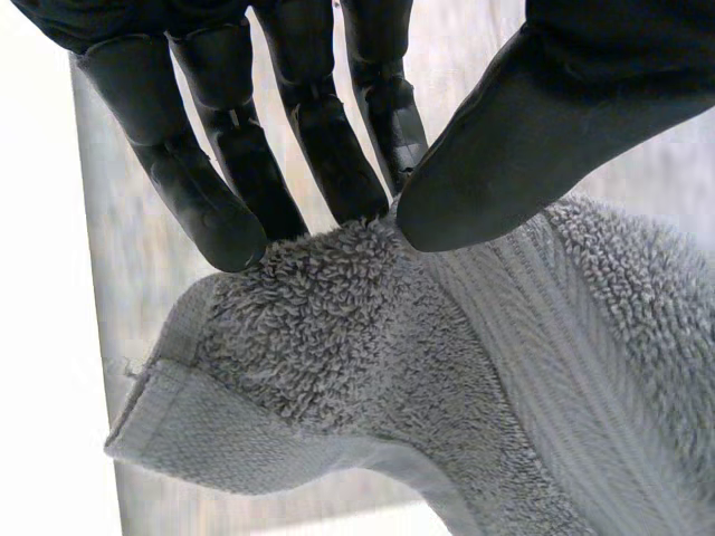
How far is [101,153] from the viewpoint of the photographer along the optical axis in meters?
0.549

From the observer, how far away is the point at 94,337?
20.39 inches

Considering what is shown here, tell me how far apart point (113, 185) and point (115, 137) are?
0.203ft

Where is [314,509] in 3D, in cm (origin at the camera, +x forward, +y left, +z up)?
(54.2, 5.5, -29.6)

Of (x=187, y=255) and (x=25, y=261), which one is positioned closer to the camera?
(x=25, y=261)

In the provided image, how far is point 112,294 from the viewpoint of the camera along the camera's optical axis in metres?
0.541

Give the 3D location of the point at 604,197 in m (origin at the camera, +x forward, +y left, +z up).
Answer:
(0.599, -0.339, 0.103)

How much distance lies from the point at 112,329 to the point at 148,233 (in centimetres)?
12.6

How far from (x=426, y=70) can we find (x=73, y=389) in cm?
58.7

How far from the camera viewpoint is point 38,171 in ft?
1.556

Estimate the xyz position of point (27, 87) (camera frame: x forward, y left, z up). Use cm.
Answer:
(48.3, 36.8, 20.5)

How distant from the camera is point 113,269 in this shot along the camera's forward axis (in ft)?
1.781

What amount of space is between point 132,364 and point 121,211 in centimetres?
19.2

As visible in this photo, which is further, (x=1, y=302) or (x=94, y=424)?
(x=94, y=424)

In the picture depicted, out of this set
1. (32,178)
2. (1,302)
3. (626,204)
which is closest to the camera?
(1,302)

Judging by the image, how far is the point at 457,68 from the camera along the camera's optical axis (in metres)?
0.615

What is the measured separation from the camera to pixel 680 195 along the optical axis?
1.991 ft

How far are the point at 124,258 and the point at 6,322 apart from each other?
18.3 centimetres

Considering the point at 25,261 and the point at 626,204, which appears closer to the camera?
the point at 25,261

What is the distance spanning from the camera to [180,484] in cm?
53.1

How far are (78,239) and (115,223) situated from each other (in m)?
0.045

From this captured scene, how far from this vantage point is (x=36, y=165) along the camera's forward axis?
0.472 m

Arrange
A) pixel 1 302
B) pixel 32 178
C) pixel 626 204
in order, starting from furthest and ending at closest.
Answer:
pixel 626 204 > pixel 32 178 > pixel 1 302
